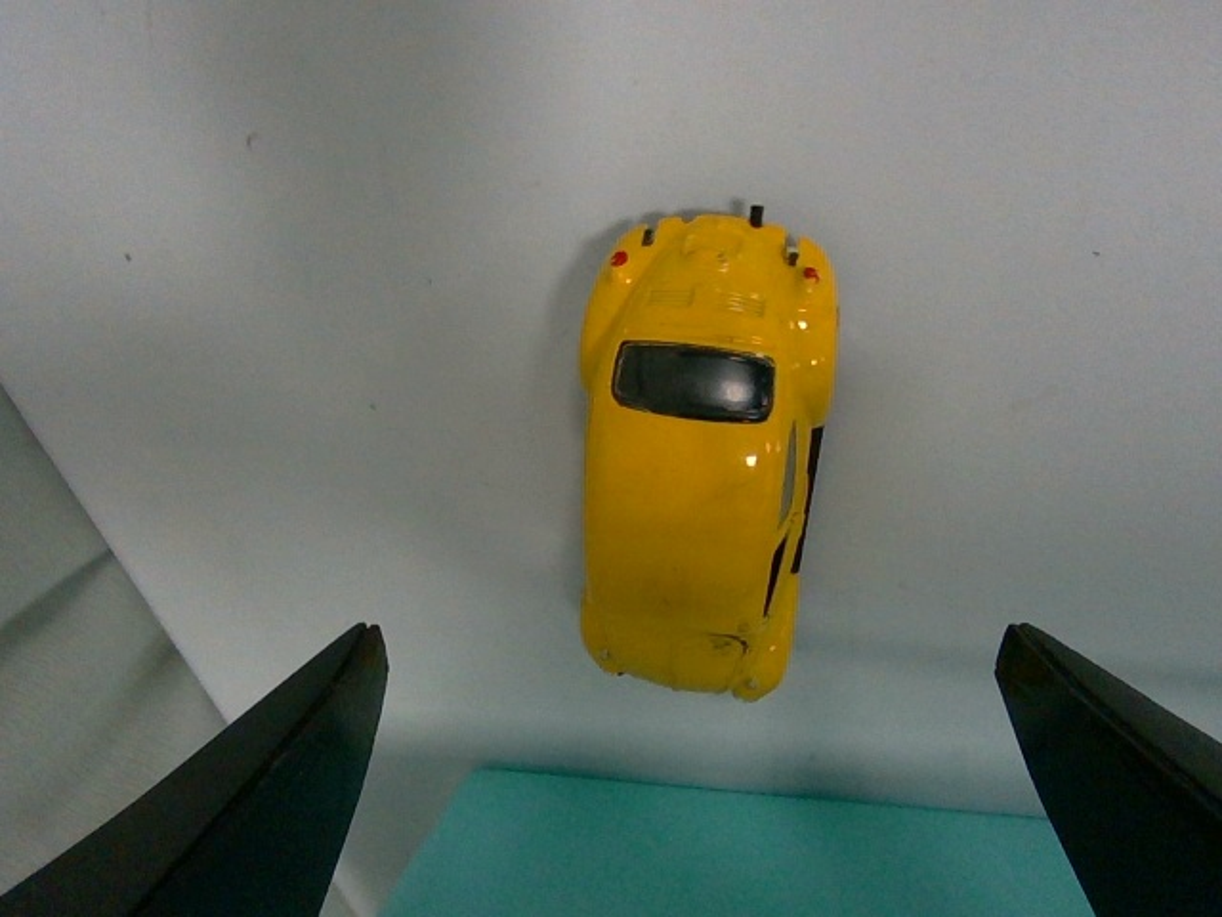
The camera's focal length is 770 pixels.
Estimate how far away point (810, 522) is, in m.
0.170
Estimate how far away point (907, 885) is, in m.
0.184
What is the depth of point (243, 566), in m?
0.216
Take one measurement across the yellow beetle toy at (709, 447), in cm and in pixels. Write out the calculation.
Real span ≈ 9.1 cm
Endpoints: (709, 214), (709, 692)
Span in pixels = 692 - 214 = 478 px
